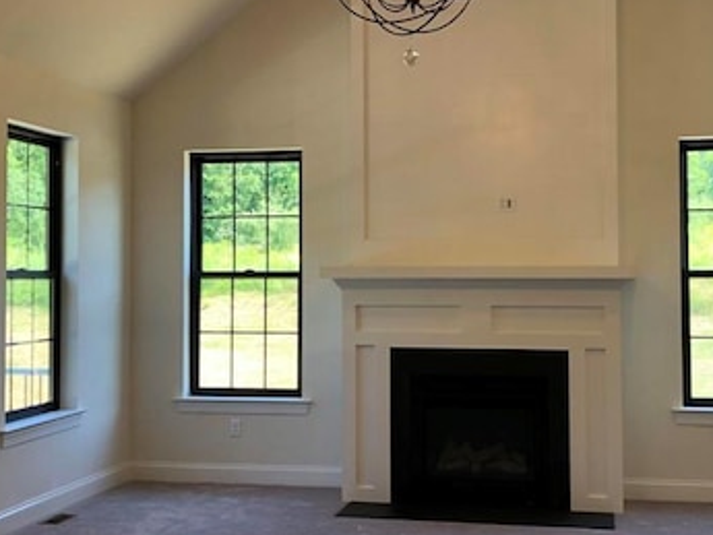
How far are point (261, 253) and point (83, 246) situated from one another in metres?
1.11

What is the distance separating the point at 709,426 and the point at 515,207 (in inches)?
66.3

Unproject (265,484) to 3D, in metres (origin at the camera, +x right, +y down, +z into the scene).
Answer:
(-0.56, 1.34, 6.22)

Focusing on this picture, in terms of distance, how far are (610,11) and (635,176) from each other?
3.15 feet

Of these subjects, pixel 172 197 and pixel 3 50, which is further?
pixel 172 197

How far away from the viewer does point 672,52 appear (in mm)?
5771

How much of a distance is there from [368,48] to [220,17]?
1000 mm

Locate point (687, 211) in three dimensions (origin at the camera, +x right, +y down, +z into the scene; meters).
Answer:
(1.95, -0.33, 5.83)

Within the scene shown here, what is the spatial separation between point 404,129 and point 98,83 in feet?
6.03

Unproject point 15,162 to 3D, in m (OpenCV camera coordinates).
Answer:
(-1.85, -0.57, 5.42)

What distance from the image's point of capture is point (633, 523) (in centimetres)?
524

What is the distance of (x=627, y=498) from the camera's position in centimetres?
578

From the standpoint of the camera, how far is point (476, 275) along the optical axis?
5.50 m

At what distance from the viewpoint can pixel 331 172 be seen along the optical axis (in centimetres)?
619

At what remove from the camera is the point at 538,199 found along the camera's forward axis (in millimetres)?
5678

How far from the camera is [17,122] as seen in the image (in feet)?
17.1

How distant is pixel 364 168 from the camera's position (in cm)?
587

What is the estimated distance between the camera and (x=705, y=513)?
5.44 meters

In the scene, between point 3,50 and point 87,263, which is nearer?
point 3,50

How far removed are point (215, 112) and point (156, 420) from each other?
2002 millimetres
